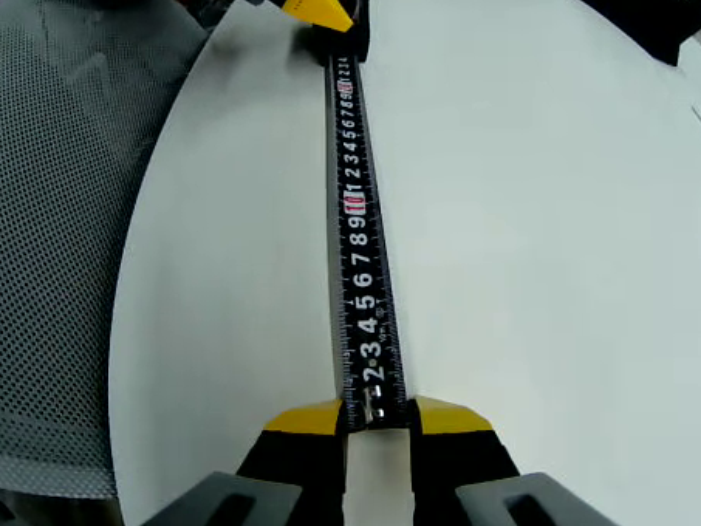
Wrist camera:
Query: What's the camera depth reading for the tape measure?
Result: 123 millimeters
Query: For my lab report, what is the width of the tape measure?
Result: 23 millimeters
